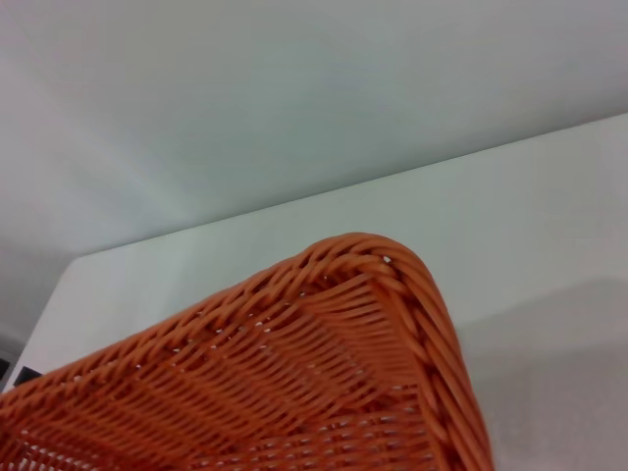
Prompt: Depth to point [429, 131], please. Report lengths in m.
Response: 0.469 meters

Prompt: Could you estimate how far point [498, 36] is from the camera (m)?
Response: 0.382 meters

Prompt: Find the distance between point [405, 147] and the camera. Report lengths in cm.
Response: 48.8 centimeters

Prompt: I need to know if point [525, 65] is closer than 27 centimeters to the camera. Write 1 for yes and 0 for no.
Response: 0

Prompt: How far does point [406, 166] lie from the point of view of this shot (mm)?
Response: 509 millimeters

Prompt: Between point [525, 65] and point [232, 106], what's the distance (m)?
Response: 0.222 meters

